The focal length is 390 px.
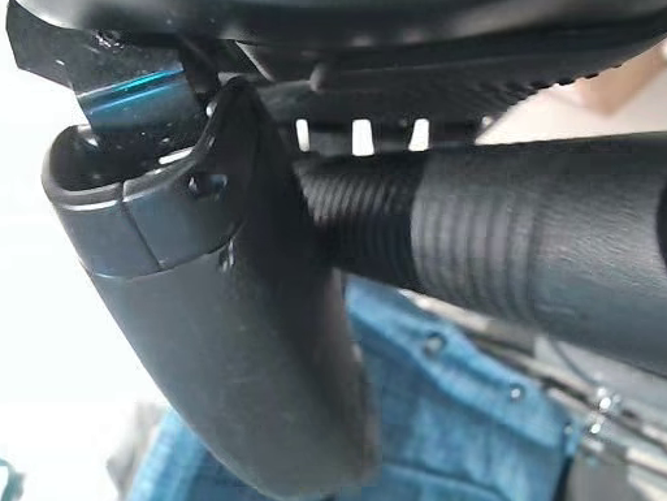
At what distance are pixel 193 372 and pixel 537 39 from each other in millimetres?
74

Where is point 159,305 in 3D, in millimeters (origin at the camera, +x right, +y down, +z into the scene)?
(-27, 8, 60)

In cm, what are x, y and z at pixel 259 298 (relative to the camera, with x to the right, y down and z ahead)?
(-1.2, 0.8, 6.3)

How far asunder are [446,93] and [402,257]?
30 mm

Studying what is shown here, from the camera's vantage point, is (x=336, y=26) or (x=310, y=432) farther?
(x=310, y=432)

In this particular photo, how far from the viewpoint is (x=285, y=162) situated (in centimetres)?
6.9

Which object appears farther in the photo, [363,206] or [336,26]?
[363,206]

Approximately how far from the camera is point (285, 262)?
65 mm

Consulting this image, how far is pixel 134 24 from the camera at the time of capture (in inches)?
2.03

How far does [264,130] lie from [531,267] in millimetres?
46

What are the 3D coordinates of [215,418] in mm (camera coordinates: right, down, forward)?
(-22, 31, 72)

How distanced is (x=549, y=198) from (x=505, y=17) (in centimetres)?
2.5

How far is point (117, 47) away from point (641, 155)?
0.075 metres

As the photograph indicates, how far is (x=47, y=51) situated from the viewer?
0.183 feet

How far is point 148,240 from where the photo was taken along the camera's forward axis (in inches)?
2.17

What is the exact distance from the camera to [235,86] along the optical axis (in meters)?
0.062

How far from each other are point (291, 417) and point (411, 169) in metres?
0.052

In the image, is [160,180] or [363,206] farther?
[363,206]

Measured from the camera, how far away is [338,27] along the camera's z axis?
0.166 ft

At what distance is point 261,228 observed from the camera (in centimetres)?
6.1

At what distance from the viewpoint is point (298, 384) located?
7.2cm
